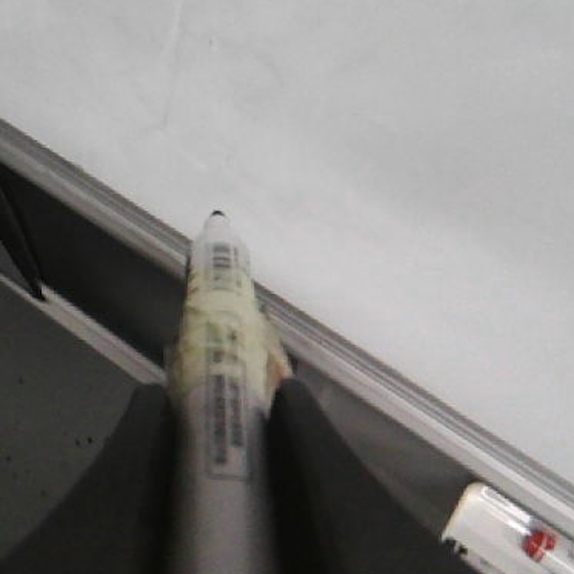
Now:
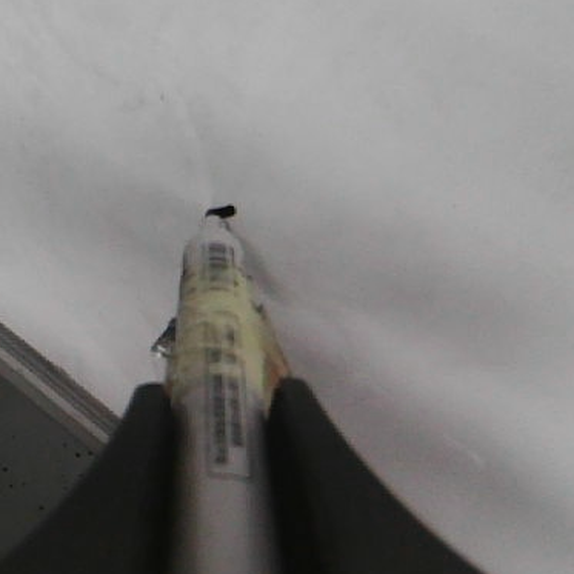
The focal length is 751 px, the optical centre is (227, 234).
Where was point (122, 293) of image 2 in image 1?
[123, 83]
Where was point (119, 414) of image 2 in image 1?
[121, 194]
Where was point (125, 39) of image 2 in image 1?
out of view
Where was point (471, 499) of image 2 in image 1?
[365, 177]
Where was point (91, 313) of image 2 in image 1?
[100, 108]
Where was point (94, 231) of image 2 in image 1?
[102, 35]
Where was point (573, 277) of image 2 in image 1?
out of view
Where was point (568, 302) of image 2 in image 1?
out of view
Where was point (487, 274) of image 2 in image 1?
out of view
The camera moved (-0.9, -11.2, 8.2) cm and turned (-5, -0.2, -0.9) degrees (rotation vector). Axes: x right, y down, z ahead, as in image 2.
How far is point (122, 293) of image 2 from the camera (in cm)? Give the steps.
Match in image 1: (123, 83)
Lens distortion: small
Corrected for the turn = (123, 83) rotated by (5, 0.2, 0.9) degrees = (126, 12)
Parallax in y = 12 - 293 = -281 px
Pixels from centre = 12 - 234 = -222 px
Depth = (focal length * move down - pixels from centre * move ahead) / parallax = (751 * (-11.2) - (-222) * 8.2) / (-281) = (-8411.2 - (-1820.4)) / (-281) = -6590.8 / (-281) = 23.5 cm
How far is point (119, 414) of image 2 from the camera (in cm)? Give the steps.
Match in image 1: (121, 194)
Lens distortion: small
Corrected for the turn = (121, 194) rotated by (5, 0.2, 0.9) degrees = (124, 126)
Parallax in y = 126 - 414 = -288 px
Pixels from centre = 126 - 234 = -108 px
Depth = (focal length * move down - pixels from centre * move ahead) / parallax = (751 * (-11.2) - (-108) * 8.2) / (-288) = (-8411.2 - (-885.6)) / (-288) = -7525.6 / (-288) = 26.1 cm
